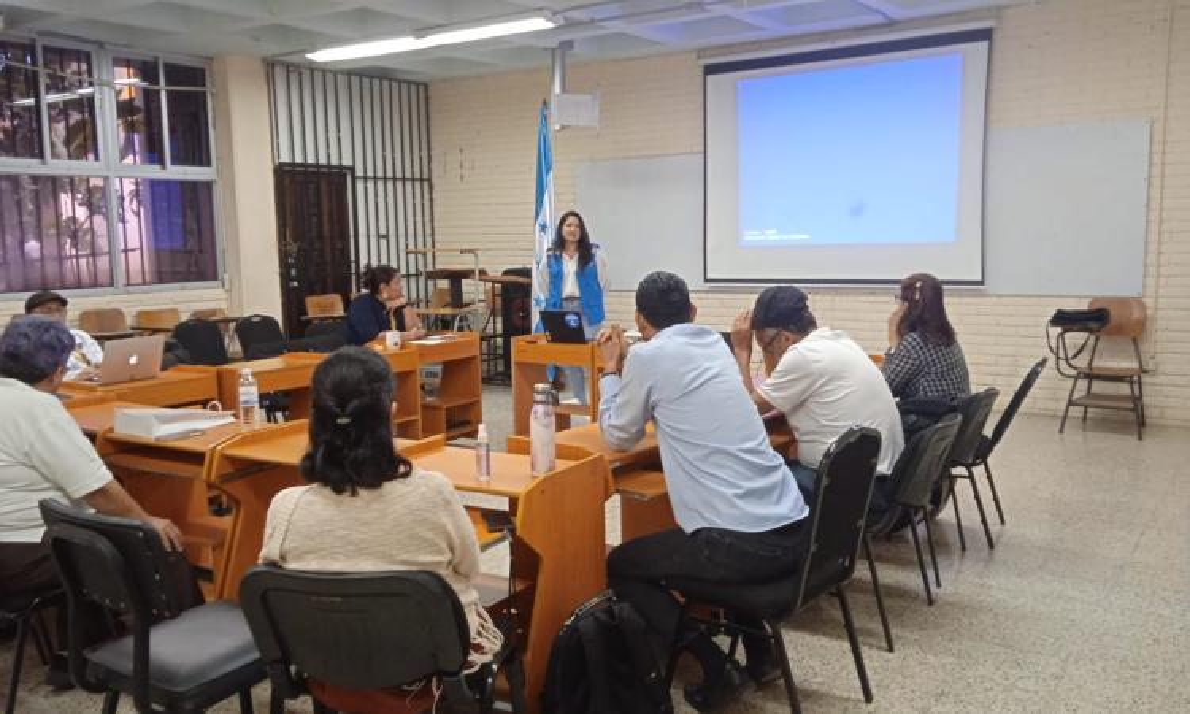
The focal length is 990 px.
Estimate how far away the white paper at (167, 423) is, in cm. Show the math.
Edges: (113, 420), (236, 420)
Physical size ≈ 40.6 cm
Apparent size = 236 − 113 = 123 px
Depth = focal length × physical size / apparent size = 990 × 40.6 / 123 = 326.8 cm
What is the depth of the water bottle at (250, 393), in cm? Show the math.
Edges: (247, 367), (249, 425)
Physical size ≈ 20.2 cm
Apparent size = √((249 − 247)² + (425 − 367)²) = 58 px
Depth = focal length × physical size / apparent size = 990 × 20.2 / 58 = 344.8 cm
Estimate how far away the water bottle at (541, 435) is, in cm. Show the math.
Edges: (542, 383), (542, 476)
Physical size ≈ 25.0 cm
Apparent size = 476 − 383 = 93 px
Depth = focal length × physical size / apparent size = 990 × 25.0 / 93 = 266.1 cm
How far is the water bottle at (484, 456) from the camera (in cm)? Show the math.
Edges: (482, 422), (483, 482)
Physical size ≈ 16.2 cm
Apparent size = √((483 − 482)² + (482 − 422)²) = 60 px
Depth = focal length × physical size / apparent size = 990 × 16.2 / 60 = 267.3 cm
